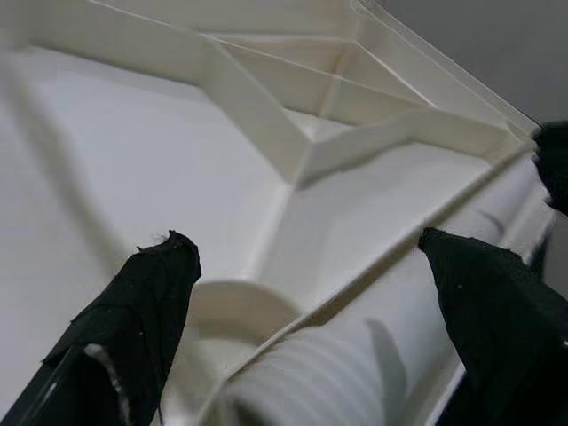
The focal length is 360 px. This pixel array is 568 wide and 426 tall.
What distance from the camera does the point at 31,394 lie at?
0.179ft

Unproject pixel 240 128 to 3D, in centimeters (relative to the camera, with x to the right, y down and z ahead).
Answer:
(-3.2, -5.5, 24.6)

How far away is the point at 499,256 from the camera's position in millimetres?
79

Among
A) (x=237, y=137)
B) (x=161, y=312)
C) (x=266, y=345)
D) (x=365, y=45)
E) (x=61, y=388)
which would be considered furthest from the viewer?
(x=365, y=45)

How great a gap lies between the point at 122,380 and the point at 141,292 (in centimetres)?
1.5

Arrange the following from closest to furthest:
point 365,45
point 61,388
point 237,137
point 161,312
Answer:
point 61,388, point 161,312, point 237,137, point 365,45

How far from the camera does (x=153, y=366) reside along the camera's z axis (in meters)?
0.073

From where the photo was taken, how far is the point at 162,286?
7.7 cm

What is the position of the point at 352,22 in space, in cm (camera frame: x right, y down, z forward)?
(7.7, -21.9, 42.4)

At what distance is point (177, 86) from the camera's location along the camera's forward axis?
0.818ft

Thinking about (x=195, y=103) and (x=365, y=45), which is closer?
(x=195, y=103)

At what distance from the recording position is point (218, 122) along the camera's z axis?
0.788 ft

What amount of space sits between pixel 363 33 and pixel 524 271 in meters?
0.424

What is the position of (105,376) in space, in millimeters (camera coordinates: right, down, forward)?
(-30, 28, 60)

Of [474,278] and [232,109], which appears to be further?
[232,109]

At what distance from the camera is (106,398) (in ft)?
0.202

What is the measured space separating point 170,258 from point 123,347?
0.081 ft

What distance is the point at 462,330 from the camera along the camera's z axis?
0.262 ft

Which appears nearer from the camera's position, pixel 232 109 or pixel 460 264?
pixel 460 264

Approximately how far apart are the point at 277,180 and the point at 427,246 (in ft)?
0.436

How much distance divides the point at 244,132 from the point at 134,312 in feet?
0.634

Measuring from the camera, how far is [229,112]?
9.92 inches

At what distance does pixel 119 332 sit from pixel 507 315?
2.77 inches
